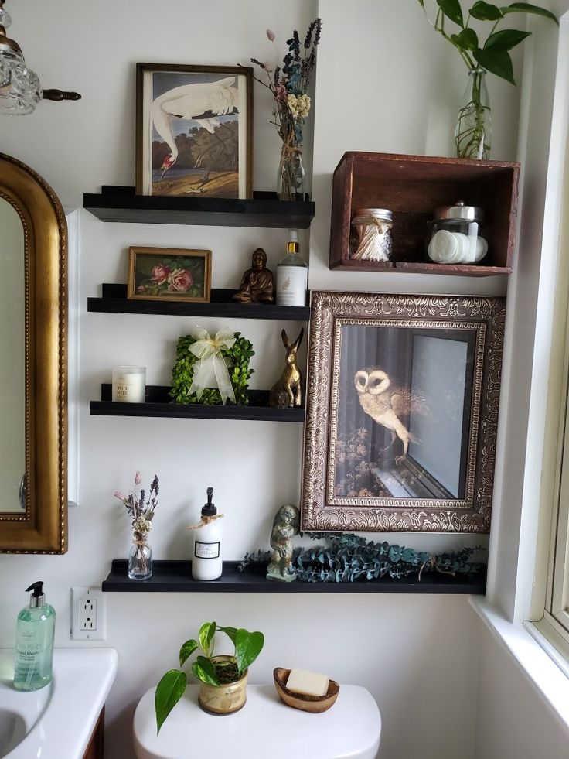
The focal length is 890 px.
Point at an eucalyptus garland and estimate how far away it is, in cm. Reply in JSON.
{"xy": [367, 560], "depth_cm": 186.0}
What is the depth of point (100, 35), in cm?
177.7
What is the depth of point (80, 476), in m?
1.852
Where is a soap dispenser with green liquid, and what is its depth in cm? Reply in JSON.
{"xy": [34, 641], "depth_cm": 174.2}
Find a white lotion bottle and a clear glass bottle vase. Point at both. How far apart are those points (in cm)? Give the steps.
White lotion bottle: pixel (208, 544), depth ≈ 180.4 cm
Clear glass bottle vase: pixel (474, 119), depth ≈ 173.1 cm
Gap in the image plane ≈ 99.2 cm
Depth gap = 180.4 − 173.1 = 7.3 cm
Distance = √(gap in the image plane² + depth gap²) = √(99.2² + 7.3²) = 99.5 cm
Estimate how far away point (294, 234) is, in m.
1.792
